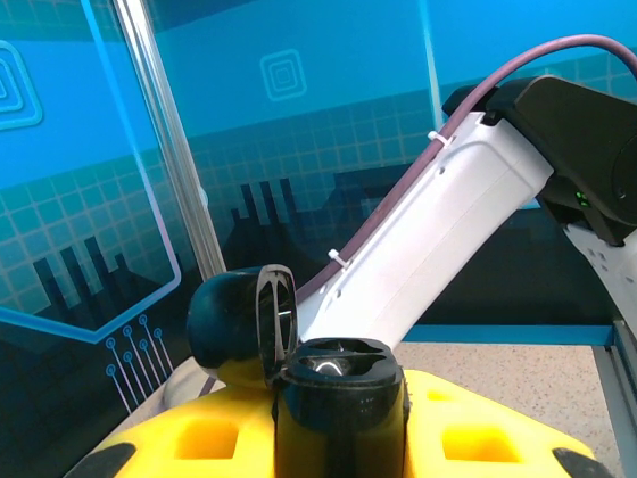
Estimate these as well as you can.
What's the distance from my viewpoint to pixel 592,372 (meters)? 0.58 meters.
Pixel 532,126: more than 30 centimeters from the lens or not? No.
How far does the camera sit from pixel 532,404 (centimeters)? 56 centimeters.
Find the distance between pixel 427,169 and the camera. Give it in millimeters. 262 millimeters.
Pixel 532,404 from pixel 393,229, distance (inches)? 17 inches.
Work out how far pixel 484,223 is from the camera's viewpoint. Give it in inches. 10 inches.
